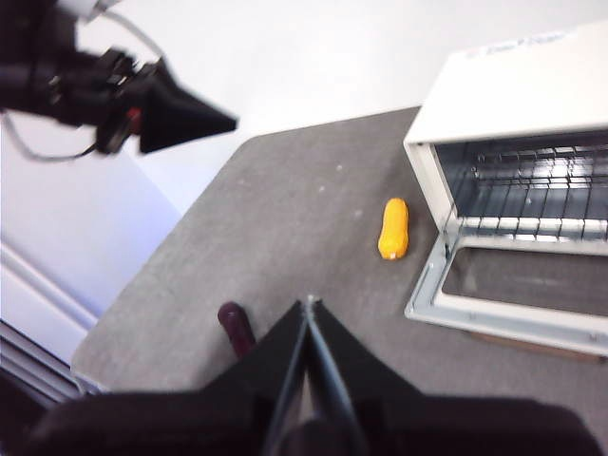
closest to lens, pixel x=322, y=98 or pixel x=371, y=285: pixel x=371, y=285
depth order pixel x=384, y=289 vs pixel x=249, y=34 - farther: pixel x=249, y=34
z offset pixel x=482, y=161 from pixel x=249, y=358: 0.541 m
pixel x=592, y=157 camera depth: 0.560 m
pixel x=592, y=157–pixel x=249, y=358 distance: 0.614 m
